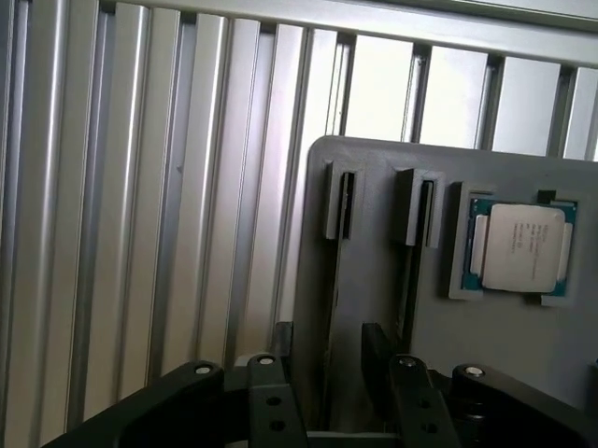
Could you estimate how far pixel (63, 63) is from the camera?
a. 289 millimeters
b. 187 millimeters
b
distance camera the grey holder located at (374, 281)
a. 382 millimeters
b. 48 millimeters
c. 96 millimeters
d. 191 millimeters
d
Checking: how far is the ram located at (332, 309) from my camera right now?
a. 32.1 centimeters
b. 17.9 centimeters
b
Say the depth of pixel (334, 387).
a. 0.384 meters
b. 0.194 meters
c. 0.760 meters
b
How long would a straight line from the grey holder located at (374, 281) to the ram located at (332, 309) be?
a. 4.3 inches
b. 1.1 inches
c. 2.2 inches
b
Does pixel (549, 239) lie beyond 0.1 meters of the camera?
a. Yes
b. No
a
